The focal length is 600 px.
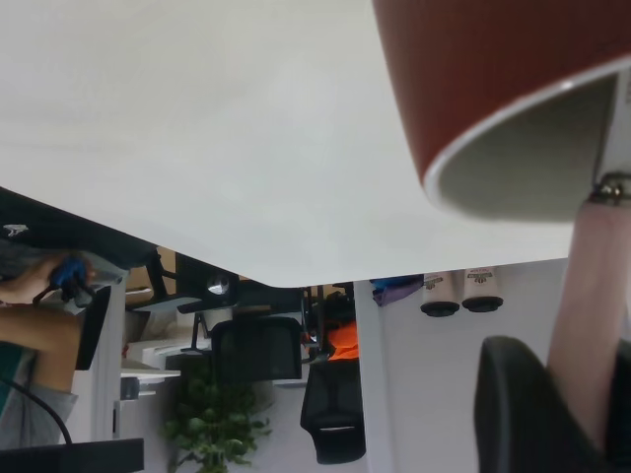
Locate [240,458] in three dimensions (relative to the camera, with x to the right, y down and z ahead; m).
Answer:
(-0.597, 1.572, 4.425)

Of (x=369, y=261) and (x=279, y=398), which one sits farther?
(x=279, y=398)

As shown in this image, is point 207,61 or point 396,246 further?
point 396,246

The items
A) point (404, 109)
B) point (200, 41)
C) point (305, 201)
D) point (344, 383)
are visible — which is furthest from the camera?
point (344, 383)

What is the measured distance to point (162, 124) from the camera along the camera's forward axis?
0.242 metres

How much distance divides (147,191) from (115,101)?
10.0 centimetres

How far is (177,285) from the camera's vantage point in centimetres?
140.6

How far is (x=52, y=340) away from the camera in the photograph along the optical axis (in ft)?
4.394

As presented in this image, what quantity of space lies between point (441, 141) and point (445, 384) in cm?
140.5

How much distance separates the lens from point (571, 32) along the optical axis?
0.070 meters

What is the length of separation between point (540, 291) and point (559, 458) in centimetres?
137.1

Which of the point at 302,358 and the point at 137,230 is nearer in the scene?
the point at 137,230

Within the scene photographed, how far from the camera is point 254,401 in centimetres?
446.1

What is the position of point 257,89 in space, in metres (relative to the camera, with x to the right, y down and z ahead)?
(-0.024, -0.057, 0.222)

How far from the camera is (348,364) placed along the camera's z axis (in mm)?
2951

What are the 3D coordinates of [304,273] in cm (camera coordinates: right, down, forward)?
(-1.8, 2.9, 58.5)

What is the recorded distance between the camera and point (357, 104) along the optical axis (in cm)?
24.1

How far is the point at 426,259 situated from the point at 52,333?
105.4 centimetres

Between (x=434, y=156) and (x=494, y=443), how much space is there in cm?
5.5

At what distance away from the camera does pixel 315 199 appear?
35.5 centimetres

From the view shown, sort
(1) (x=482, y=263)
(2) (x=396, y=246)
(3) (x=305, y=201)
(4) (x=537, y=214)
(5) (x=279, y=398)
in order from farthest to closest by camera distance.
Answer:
(5) (x=279, y=398)
(1) (x=482, y=263)
(2) (x=396, y=246)
(3) (x=305, y=201)
(4) (x=537, y=214)

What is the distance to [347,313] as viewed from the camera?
291.9 cm

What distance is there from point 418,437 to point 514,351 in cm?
138.8
